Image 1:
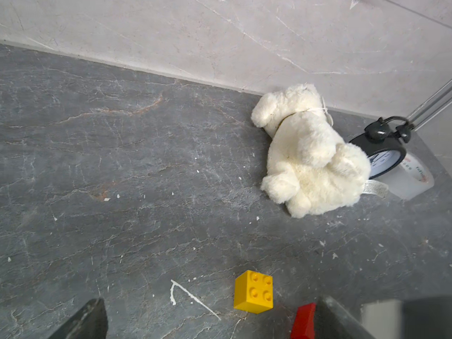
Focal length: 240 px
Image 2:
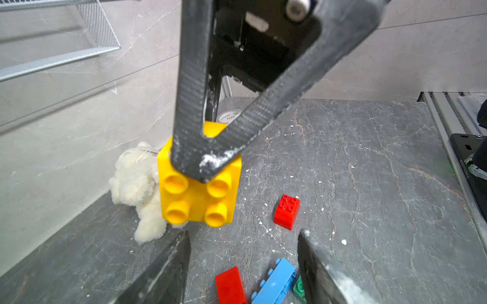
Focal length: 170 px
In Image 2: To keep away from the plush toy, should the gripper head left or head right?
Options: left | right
right
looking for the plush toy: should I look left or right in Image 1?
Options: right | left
right
